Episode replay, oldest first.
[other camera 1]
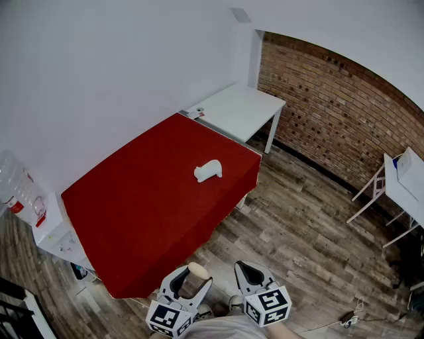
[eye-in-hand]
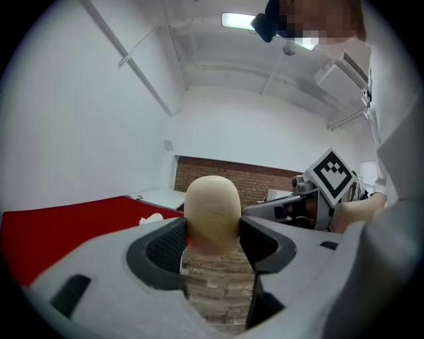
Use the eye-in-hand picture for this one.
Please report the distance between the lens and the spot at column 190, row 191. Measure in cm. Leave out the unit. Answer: 9
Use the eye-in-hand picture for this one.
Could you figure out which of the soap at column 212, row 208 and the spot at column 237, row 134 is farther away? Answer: spot at column 237, row 134
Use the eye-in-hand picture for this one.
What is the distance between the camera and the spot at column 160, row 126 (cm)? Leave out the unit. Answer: 151
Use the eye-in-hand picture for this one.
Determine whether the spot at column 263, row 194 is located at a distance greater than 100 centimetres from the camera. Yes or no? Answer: Yes
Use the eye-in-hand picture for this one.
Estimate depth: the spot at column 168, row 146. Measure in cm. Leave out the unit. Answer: 180
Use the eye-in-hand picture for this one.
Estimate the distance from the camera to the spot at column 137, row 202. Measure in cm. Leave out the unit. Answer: 88
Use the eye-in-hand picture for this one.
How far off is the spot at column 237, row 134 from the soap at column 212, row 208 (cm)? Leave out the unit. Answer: 204
